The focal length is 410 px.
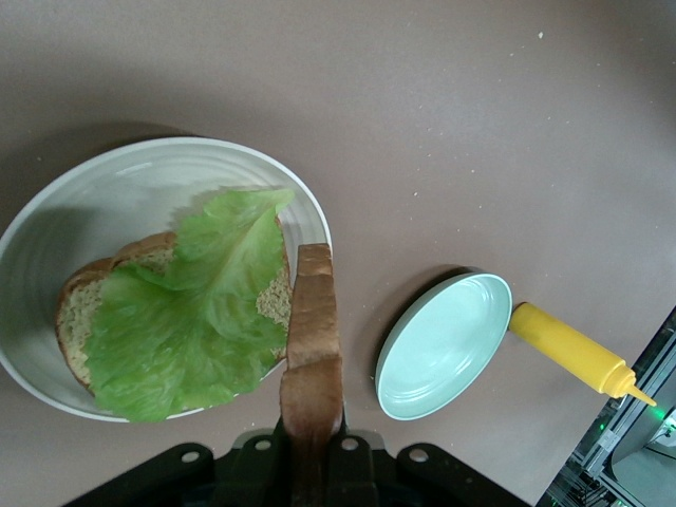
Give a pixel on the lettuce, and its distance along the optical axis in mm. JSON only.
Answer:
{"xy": [190, 306], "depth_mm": 247}

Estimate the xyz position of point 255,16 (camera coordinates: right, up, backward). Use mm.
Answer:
(-48, 135, -226)

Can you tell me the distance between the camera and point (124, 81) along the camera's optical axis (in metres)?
0.208

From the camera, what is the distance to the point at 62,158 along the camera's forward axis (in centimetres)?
21.0

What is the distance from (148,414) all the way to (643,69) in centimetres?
59.7

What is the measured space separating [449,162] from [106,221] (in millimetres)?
271

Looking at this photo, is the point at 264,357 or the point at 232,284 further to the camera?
the point at 264,357

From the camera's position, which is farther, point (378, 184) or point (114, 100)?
point (378, 184)

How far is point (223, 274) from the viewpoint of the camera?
0.252 meters

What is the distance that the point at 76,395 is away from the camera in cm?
25.7

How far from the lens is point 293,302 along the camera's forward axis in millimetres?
176

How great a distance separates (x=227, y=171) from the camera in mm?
250

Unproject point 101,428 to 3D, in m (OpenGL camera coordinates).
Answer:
(-0.175, -0.124, -0.297)

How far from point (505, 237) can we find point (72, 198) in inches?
16.35

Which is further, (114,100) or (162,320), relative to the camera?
(162,320)

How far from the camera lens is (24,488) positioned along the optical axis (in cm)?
28.5

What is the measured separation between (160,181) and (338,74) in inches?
5.21

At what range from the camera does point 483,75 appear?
33.7 cm
